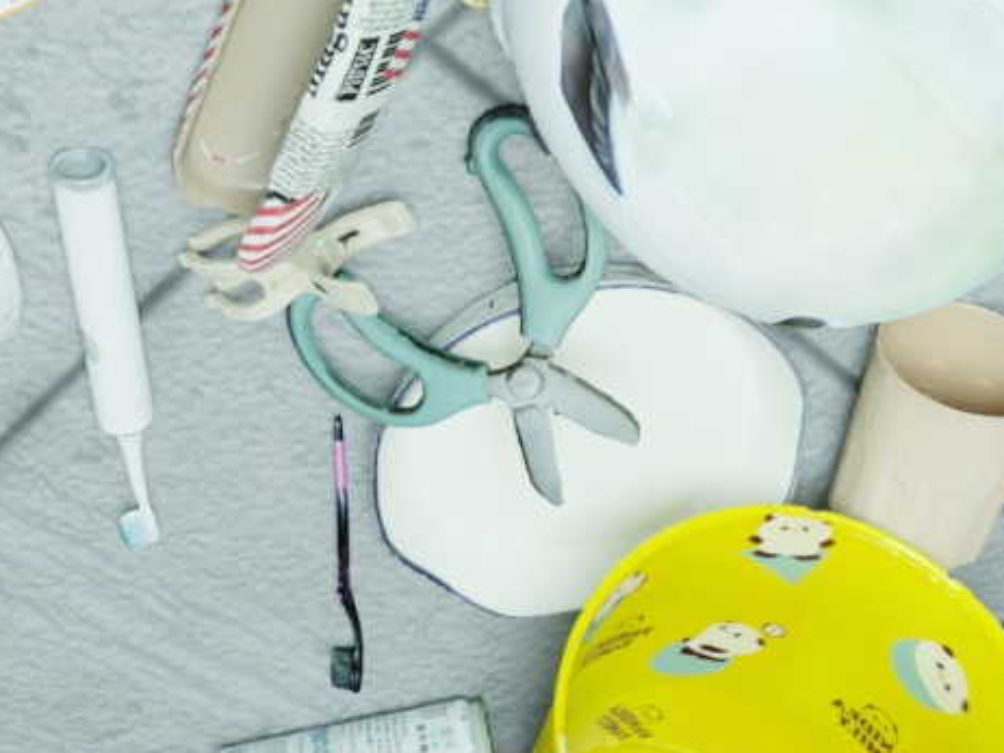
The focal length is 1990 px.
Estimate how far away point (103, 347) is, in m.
0.868
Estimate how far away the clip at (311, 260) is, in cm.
84.3
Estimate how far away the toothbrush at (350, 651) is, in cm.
98.3
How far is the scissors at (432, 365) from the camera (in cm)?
84.5
